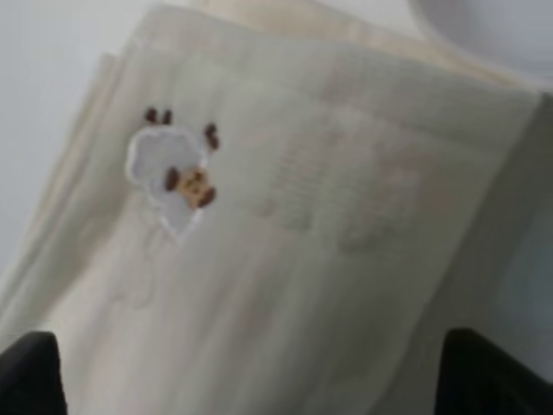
Prompt: The cream off-white towel at x=254, y=2: still ahead of the fingertips after they advance 16 cm in the direction they face? (yes/no)
Response: no

Prompt: Tell me the up/down offset of the cream off-white towel at x=254, y=2 relative to the end effector's line of sight in the wrist image. Roughly is fine.
Response: 6 cm up

